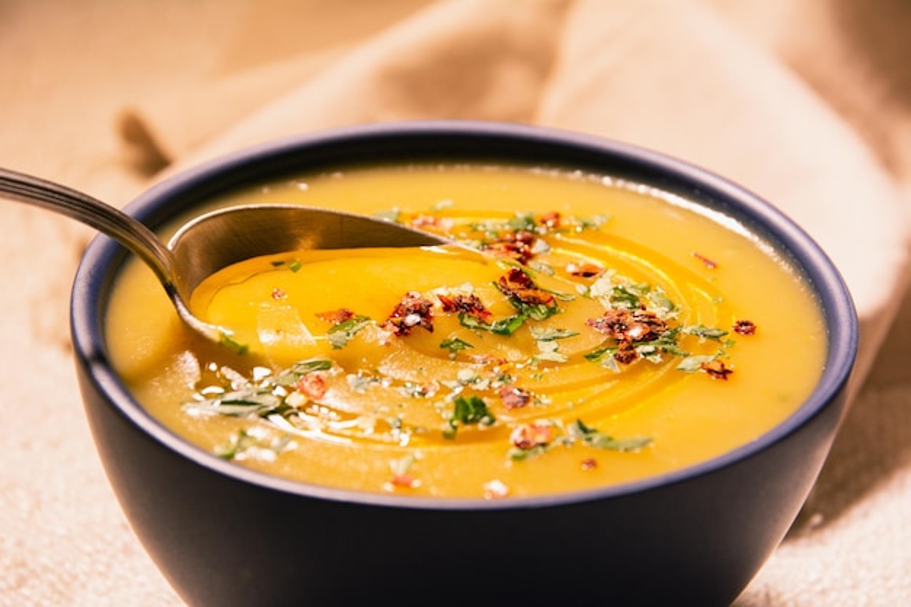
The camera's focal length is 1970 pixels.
Question: Say the depth of the red chili flake at [629, 325]. Use meters. Reply in plain English.
Answer: 0.368m, roughly.

Question: Say the depth of the spot at pixel [434, 267]. Use meters. Reply in plain English.
Answer: 0.387m, roughly.

Question: Say the depth of the spot at pixel [812, 290]. Use meters. Reply in plain English.
Answer: 0.387m, roughly.

Question: Say the depth of the spot at pixel [684, 316]. Use meters. Reply in plain English.
Answer: 0.378m, roughly.

Question: Say the depth of the spot at pixel [498, 355]. Use meters. Reply in plain English.
Answer: 0.359m, roughly.

Question: Quick check: how far is the spot at pixel [812, 290] from the red chili flake at [629, 325], in meters? Reply in plain English.
Answer: ~0.043m

